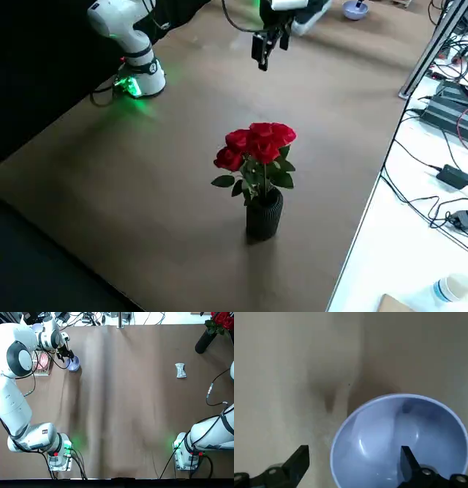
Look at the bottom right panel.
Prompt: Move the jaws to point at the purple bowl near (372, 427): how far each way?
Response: Right: 1.7 cm, up: 1.1 cm.

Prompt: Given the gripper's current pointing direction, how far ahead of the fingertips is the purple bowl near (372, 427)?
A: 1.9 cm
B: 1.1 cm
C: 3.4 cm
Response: C

